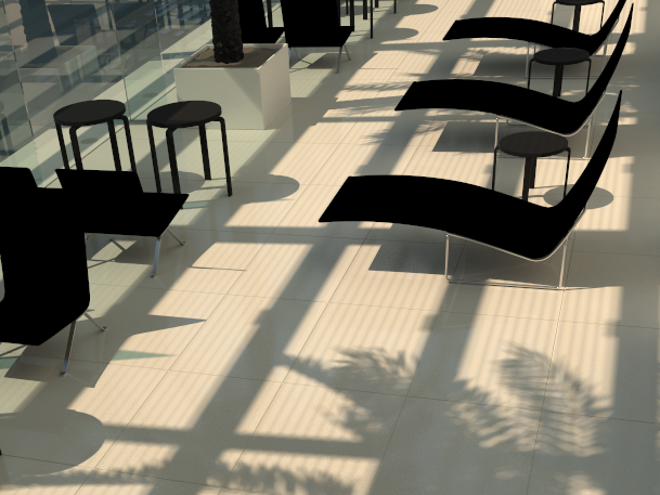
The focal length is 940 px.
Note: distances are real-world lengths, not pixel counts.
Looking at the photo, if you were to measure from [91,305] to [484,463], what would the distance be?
137 inches

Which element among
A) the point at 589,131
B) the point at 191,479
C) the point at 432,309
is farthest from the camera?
the point at 589,131

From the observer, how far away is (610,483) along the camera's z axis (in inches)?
201

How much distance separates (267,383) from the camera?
617cm

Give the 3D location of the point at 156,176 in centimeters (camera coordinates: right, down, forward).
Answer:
(-166, -67, 932)

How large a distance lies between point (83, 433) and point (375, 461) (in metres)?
1.84

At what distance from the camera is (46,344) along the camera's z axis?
679 centimetres

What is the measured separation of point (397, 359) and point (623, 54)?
7518mm

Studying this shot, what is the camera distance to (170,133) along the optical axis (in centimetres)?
871

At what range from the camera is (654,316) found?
6733 mm

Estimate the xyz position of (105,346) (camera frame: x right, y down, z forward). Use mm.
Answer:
(-1608, 684, 6730)

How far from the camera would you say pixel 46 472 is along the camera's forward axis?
17.6 feet

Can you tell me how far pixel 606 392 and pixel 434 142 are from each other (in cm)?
475

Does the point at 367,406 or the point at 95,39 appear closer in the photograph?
the point at 367,406

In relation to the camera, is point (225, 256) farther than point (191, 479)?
Yes

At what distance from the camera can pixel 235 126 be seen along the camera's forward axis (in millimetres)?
10982

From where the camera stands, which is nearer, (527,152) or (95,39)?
(527,152)

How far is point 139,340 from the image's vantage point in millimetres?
6777

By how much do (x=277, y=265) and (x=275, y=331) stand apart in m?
1.08

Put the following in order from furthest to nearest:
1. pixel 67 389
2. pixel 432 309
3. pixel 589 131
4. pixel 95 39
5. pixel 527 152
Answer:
1. pixel 95 39
2. pixel 589 131
3. pixel 527 152
4. pixel 432 309
5. pixel 67 389

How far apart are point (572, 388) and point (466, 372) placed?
66 cm

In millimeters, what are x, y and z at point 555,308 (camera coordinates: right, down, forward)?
(1586, 440, 6912)

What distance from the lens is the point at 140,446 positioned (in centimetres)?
557
